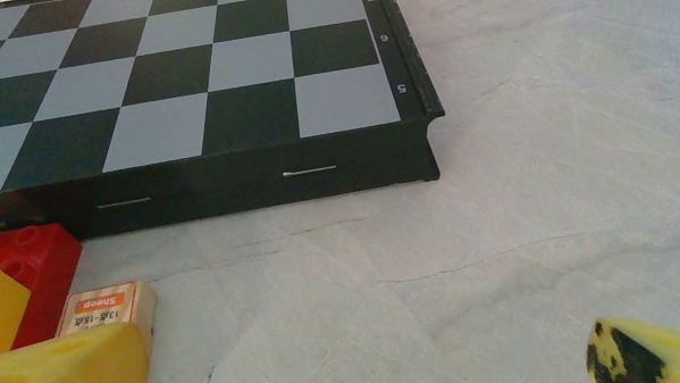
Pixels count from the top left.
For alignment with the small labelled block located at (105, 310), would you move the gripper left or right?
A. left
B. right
A.
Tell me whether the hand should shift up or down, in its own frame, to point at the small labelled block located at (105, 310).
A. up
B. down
B.
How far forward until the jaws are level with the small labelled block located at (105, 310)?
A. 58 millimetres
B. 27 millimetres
A.
